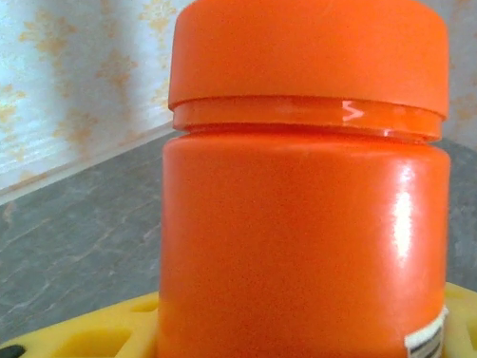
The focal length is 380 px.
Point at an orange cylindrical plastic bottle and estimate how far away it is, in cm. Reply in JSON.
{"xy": [302, 276], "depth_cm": 4.8}
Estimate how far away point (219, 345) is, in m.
0.052
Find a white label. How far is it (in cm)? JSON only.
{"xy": [425, 343], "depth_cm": 5.3}
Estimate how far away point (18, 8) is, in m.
0.391
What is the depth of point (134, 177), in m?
0.478
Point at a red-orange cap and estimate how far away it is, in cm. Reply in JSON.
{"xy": [295, 39], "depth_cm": 4.8}
